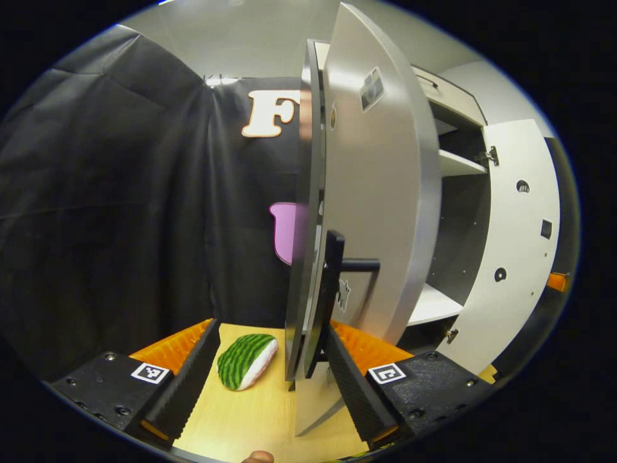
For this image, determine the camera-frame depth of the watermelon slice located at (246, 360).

38.8 cm

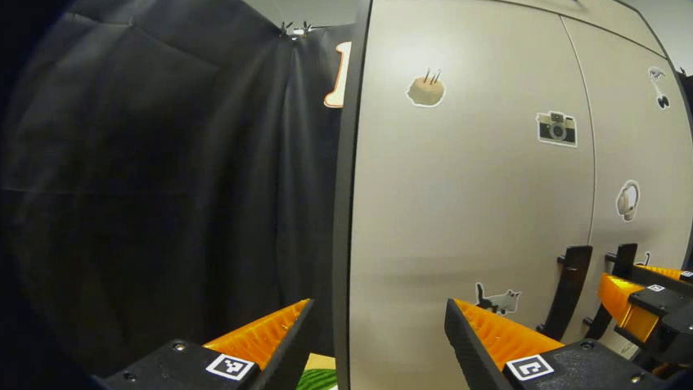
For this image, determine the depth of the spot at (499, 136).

20.8 cm

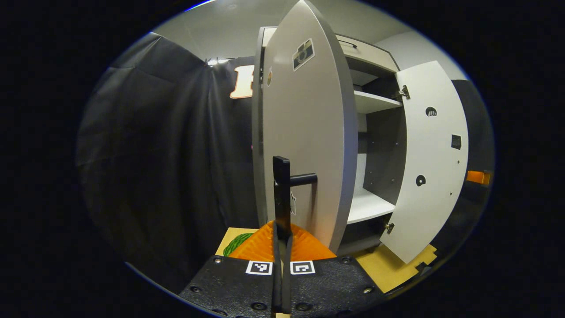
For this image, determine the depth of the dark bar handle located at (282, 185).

10.1 cm

